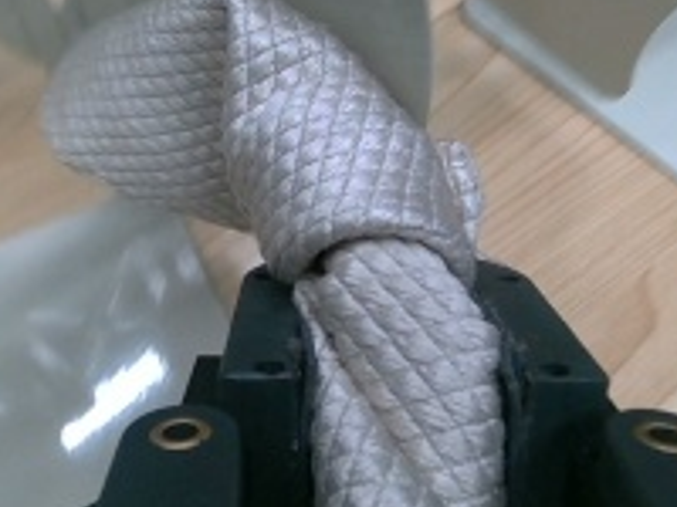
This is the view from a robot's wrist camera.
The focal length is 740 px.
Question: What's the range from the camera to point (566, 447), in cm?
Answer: Looks like 7.7 cm.

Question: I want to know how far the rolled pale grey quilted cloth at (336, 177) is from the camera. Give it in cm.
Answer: The rolled pale grey quilted cloth at (336, 177) sits about 9.5 cm away.

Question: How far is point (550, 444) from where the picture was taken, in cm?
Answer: Close to 7.7 cm.

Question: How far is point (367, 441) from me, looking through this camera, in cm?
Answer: 7.8 cm or so.

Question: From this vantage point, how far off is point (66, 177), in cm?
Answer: The depth is 21.8 cm.

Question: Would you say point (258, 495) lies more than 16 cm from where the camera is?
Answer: no

